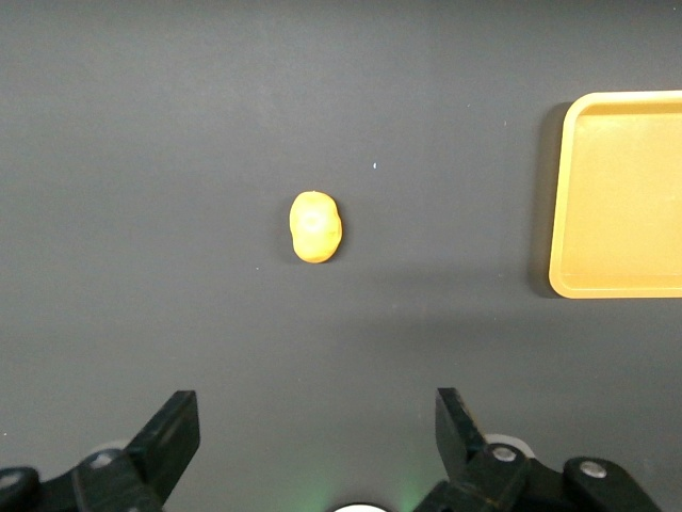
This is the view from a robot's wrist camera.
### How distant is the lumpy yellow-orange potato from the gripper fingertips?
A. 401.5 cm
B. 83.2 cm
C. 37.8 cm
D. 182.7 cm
C.

